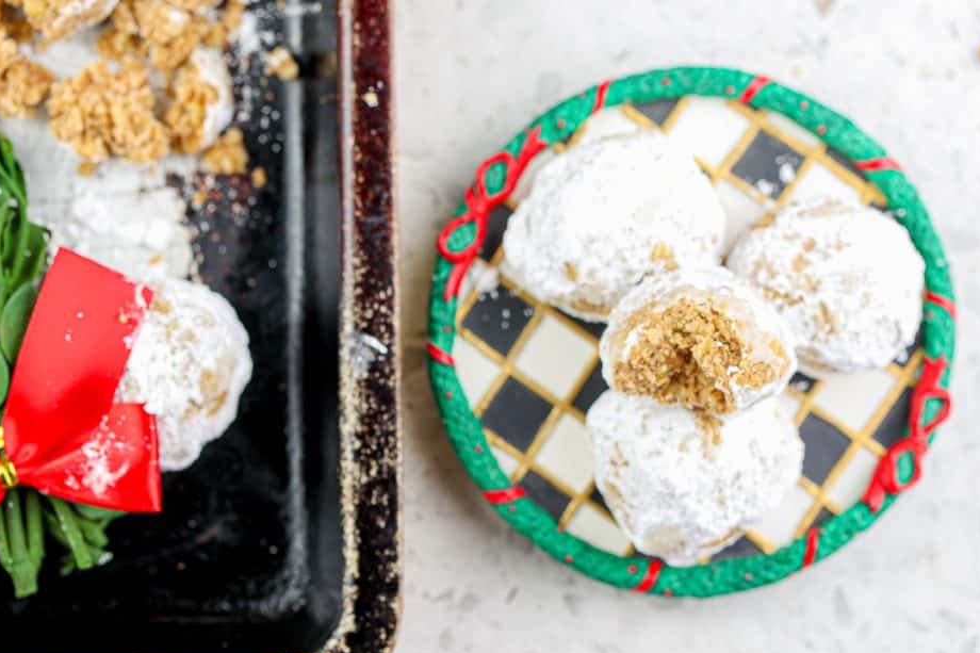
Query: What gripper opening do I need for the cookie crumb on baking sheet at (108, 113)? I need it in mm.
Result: 27
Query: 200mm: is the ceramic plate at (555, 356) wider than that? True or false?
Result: false
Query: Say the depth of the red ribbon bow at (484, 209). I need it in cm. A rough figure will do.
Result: 36
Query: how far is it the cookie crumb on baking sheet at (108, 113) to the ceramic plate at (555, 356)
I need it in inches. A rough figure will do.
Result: 4
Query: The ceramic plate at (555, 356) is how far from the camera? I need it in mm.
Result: 363
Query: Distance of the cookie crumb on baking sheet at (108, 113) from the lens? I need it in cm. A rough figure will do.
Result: 35
